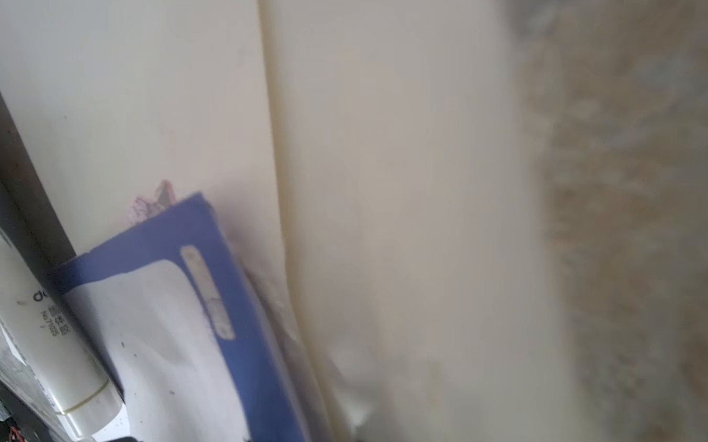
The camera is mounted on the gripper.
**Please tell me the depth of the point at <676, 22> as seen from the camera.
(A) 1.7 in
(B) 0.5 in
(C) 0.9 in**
A

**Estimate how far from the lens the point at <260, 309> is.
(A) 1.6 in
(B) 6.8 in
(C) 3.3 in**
C

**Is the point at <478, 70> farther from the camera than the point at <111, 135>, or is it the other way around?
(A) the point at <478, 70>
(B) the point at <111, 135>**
B

